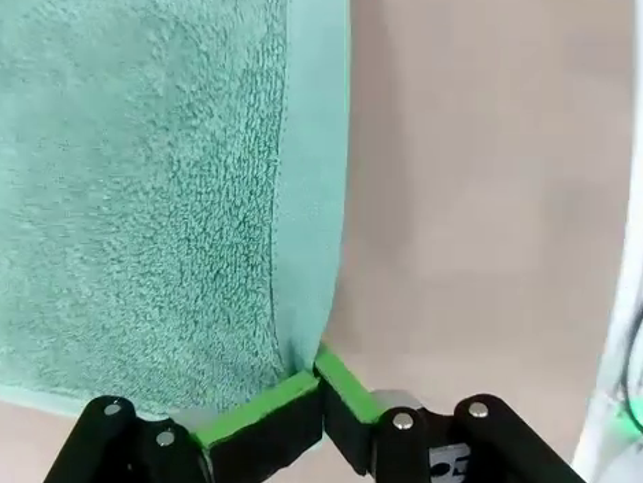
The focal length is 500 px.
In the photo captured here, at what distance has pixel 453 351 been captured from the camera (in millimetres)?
197

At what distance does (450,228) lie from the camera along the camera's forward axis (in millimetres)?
183

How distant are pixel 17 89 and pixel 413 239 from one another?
0.155 m

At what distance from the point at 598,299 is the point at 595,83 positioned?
0.094m

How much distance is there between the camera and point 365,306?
18.9 centimetres

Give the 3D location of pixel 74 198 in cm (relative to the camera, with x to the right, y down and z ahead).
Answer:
(-8.5, -1.5, 15.8)

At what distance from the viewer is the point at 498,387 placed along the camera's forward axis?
0.671ft

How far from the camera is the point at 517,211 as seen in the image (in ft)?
0.602

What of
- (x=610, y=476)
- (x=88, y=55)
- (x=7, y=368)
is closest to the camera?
(x=88, y=55)

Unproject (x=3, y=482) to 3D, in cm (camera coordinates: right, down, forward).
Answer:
(-16.5, 12.6, 20.0)

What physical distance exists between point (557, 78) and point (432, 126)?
0.055m

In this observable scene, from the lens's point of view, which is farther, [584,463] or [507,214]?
[584,463]

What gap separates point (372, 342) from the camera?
0.193 meters

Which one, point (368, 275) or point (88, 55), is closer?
point (88, 55)

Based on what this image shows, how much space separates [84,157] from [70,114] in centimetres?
1.6

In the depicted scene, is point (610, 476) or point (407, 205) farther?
point (610, 476)

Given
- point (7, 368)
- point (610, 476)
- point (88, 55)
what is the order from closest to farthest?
1. point (88, 55)
2. point (7, 368)
3. point (610, 476)

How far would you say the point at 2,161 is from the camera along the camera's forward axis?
0.153 meters

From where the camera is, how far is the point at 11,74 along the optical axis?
14.6 centimetres

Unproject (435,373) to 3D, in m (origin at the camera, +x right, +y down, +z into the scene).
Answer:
(0.047, 0.055, 0.200)

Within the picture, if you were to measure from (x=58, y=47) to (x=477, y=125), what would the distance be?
15.2 centimetres

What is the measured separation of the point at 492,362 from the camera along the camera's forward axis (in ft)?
0.659

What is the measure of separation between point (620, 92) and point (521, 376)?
0.425 ft
